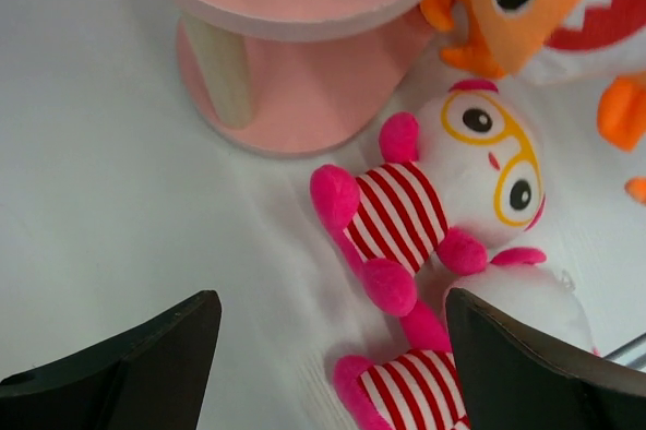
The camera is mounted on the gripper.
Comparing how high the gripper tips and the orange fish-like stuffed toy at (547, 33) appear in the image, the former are lower.
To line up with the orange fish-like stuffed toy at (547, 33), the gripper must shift right.
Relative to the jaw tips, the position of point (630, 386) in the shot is lower.
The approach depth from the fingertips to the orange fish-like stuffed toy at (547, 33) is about 12.7 cm.
